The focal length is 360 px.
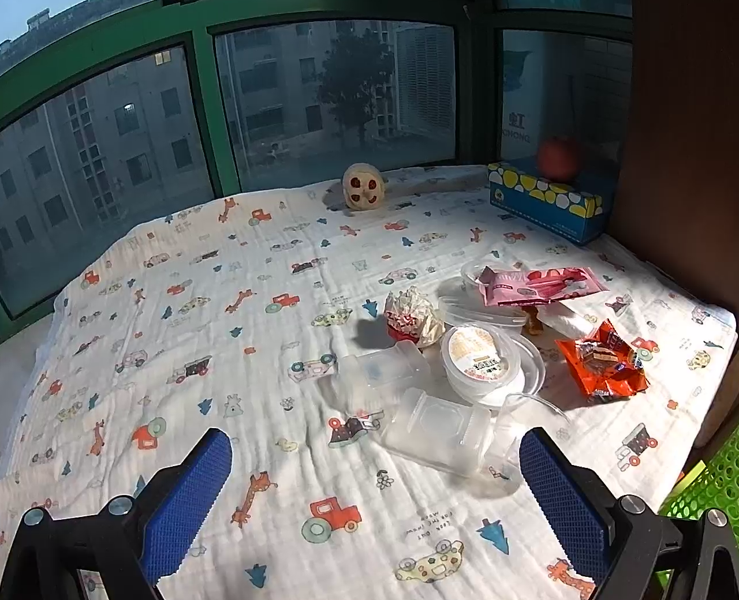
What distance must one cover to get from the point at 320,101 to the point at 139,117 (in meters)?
0.36

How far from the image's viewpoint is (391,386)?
31.3 cm

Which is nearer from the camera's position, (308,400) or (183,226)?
(308,400)

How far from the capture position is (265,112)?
60.7 cm

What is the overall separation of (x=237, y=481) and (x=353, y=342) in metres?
0.18

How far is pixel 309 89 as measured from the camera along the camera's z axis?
2.041ft

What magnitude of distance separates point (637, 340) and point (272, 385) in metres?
0.41

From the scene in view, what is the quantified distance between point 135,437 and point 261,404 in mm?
143

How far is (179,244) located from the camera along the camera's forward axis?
608 mm

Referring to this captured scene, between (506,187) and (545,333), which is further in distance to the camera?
(506,187)

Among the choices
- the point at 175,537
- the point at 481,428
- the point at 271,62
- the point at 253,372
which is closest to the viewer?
the point at 175,537

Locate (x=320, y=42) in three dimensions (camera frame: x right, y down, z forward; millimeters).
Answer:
(-97, -520, 574)

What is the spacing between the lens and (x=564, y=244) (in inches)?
20.15

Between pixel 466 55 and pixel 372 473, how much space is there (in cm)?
89.3

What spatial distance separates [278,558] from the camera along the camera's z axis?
0.639 feet

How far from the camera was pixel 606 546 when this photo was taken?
5.0 cm

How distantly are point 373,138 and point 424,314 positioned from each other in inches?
22.03

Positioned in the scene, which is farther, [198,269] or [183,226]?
[183,226]

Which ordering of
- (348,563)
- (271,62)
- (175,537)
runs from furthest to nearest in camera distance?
(271,62) → (348,563) → (175,537)

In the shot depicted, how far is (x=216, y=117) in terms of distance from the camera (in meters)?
0.55

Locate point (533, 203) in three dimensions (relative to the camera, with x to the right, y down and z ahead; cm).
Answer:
(28.5, -17.4, 56.1)

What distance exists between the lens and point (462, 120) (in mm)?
807

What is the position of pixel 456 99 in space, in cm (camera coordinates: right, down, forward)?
(21.8, -51.5, 78.4)
